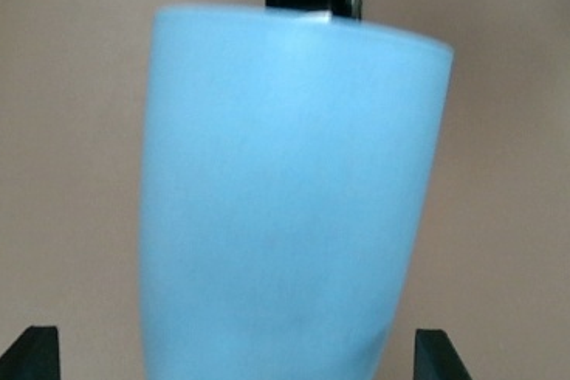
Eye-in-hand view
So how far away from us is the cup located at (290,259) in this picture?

Close to 14 cm.

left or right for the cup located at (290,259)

Right.

